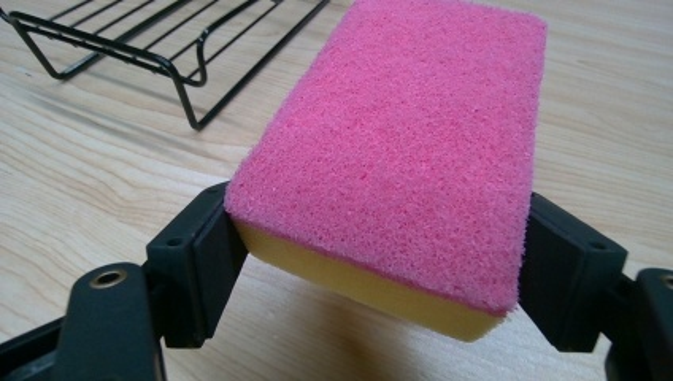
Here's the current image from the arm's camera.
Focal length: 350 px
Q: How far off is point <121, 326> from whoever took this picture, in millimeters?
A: 52 mm
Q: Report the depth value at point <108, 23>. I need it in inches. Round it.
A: 10 in
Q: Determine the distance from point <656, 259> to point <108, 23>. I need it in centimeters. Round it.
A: 38 cm
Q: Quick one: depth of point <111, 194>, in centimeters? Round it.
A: 17 cm
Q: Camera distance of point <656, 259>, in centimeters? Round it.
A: 16 cm
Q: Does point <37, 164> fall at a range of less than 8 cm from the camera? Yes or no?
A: no
